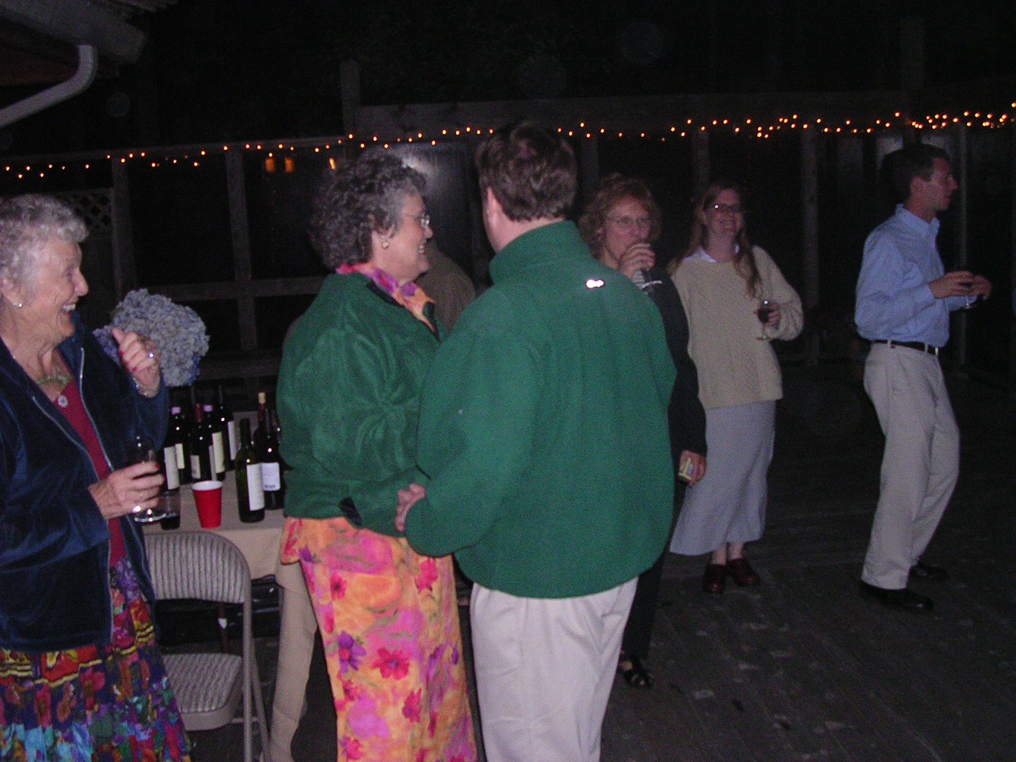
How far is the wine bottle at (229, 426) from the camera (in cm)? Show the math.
Edges: (218, 384), (233, 467)
Actual size ~ 30.9 cm
Apparent size = sqrt((233 - 218)**2 + (467 - 384)**2) = 84 px
Focal length ~ 1110 px
Distance = focal length * actual size / apparent size = 1110 * 30.9 / 84 = 408.3 cm
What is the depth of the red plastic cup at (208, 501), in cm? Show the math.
Edges: (207, 480), (207, 528)
Actual size ~ 13.9 cm
Apparent size = 528 - 480 = 48 px
Distance = focal length * actual size / apparent size = 1110 * 13.9 / 48 = 321.4 cm
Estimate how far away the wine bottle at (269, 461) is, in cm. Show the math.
Edges: (260, 399), (278, 508)
Actual size ~ 33.8 cm
Apparent size = sqrt((278 - 260)**2 + (508 - 399)**2) = 110 px
Distance = focal length * actual size / apparent size = 1110 * 33.8 / 110 = 341.1 cm
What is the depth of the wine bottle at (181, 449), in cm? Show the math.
Edges: (178, 406), (180, 484)
Actual size ~ 27.7 cm
Apparent size = sqrt((180 - 178)**2 + (484 - 406)**2) = 78 px
Distance = focal length * actual size / apparent size = 1110 * 27.7 / 78 = 394.2 cm
